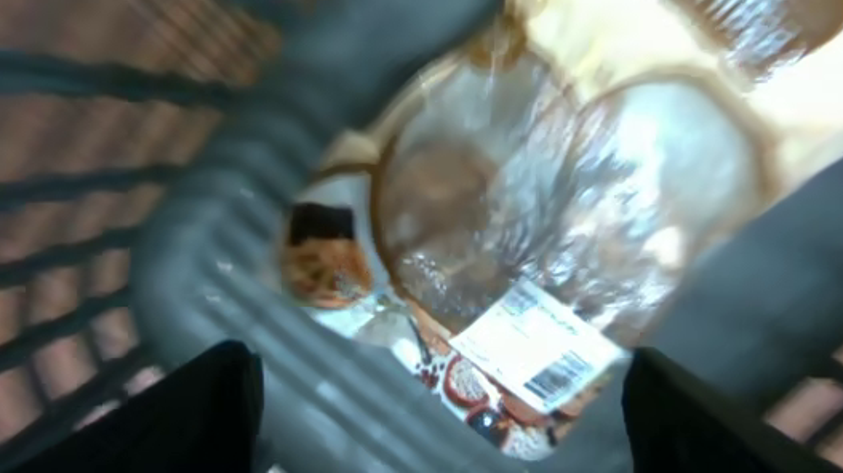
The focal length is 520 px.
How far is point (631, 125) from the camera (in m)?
0.179
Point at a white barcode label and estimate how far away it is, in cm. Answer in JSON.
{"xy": [528, 342], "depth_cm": 18.6}
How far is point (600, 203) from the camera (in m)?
0.180
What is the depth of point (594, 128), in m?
0.177
